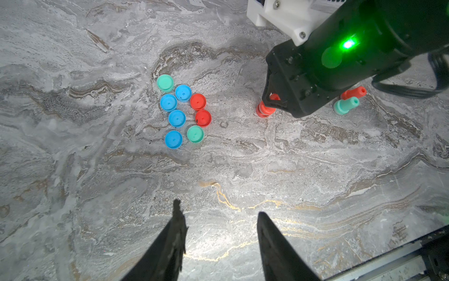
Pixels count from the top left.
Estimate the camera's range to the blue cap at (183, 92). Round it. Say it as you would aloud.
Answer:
twenty-six centimetres
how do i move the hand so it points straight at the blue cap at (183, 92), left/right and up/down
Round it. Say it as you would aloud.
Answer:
left: six centimetres, up: three centimetres
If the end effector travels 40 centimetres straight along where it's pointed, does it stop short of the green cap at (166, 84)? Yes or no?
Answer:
no
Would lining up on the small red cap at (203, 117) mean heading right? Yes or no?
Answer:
no
